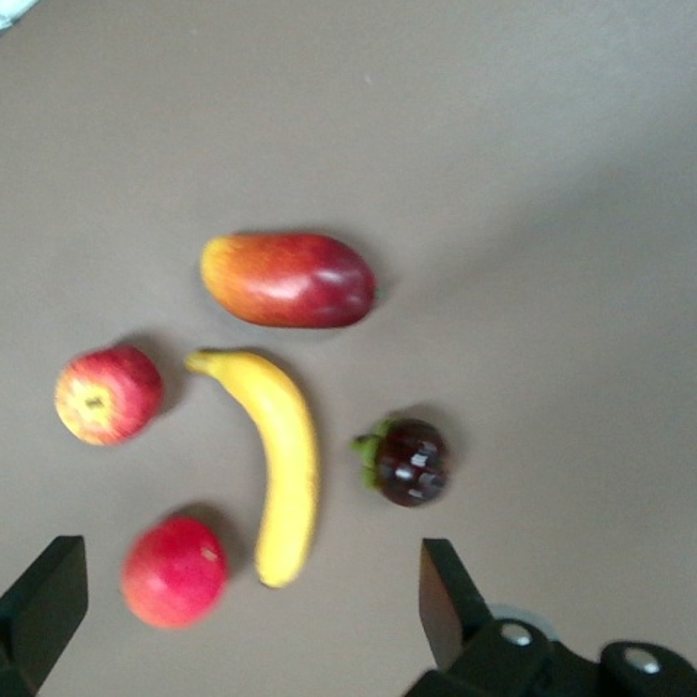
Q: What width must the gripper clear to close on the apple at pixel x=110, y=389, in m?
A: 0.074 m
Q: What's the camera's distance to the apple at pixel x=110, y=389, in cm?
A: 38.9 cm
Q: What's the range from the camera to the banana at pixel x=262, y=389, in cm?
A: 40.3 cm
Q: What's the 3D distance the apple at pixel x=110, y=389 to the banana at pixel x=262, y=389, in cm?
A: 10.5 cm
